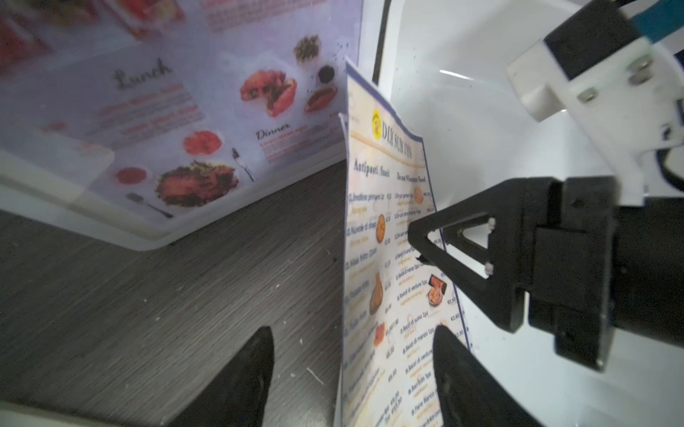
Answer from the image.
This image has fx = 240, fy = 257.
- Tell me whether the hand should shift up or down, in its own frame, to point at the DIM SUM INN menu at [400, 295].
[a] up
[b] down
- b
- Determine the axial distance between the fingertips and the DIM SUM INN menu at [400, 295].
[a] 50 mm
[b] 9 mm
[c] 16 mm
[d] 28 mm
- a
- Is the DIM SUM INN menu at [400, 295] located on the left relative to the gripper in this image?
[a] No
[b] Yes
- a
